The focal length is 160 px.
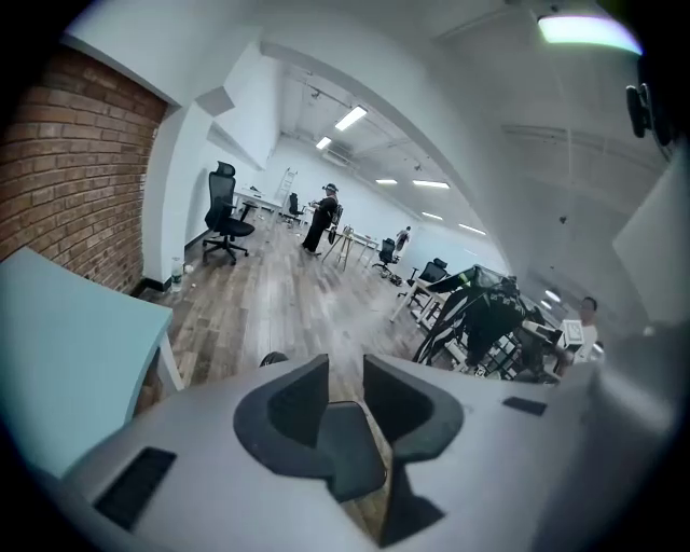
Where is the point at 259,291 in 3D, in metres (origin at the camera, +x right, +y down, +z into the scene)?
(-0.920, 0.169, 1.685)

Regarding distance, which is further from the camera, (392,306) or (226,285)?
(392,306)

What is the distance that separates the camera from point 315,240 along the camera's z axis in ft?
11.66

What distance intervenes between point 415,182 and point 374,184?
1801 millimetres

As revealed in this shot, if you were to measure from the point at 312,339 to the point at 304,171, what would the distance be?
586.6 centimetres

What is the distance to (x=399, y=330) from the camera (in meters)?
2.27

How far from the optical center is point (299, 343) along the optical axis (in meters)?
1.33

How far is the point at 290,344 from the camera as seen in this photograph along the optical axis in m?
1.28

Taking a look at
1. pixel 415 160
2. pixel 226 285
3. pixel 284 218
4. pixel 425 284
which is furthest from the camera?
pixel 284 218

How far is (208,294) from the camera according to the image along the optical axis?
1267 millimetres

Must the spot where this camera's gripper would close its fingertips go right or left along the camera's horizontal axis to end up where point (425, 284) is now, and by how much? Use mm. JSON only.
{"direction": "right", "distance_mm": 1124}

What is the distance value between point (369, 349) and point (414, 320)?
1544 mm

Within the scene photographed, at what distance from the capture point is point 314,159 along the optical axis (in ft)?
16.59

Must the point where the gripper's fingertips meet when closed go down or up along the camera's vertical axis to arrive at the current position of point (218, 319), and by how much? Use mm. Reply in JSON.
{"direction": "down", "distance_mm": 299}

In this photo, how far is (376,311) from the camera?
2517 millimetres

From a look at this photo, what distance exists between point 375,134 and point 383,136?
208mm

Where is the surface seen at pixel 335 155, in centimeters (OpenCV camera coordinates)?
(-24.1, -425.9, 499.0)

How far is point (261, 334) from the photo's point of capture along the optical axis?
4.009 ft

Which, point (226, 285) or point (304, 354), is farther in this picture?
point (226, 285)

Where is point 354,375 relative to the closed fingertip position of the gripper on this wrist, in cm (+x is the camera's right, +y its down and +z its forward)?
(9.0, 79.3, 115.2)

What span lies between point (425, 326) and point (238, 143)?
164.56 inches

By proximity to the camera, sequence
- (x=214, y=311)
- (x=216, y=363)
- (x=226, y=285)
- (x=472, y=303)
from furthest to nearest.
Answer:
(x=226, y=285) > (x=214, y=311) > (x=472, y=303) > (x=216, y=363)

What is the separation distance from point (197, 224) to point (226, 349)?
189.3 centimetres

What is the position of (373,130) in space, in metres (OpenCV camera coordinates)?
(0.784, -3.700, 3.300)

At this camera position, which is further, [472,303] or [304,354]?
[304,354]

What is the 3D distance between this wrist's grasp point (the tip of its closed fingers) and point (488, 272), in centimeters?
139.5

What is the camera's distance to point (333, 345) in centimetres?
148.9
